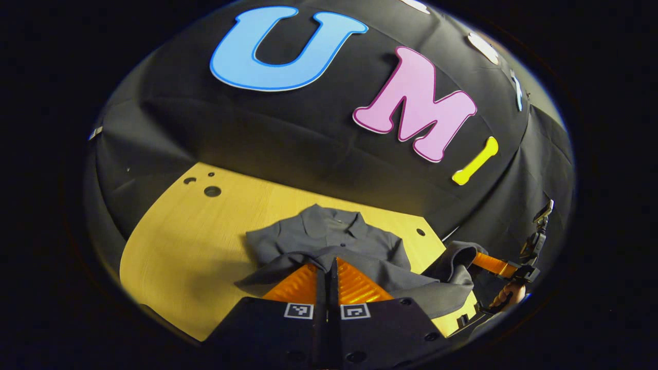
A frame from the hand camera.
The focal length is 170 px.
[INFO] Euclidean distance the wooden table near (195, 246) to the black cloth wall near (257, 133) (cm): 34.3
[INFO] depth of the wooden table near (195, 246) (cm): 24.5
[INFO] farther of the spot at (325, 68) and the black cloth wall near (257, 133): black cloth wall near (257, 133)
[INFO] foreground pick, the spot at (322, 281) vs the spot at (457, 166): spot at (322, 281)
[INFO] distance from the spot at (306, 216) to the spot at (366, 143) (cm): 29.1
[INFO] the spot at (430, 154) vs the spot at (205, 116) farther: spot at (430, 154)
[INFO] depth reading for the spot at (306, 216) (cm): 47.9
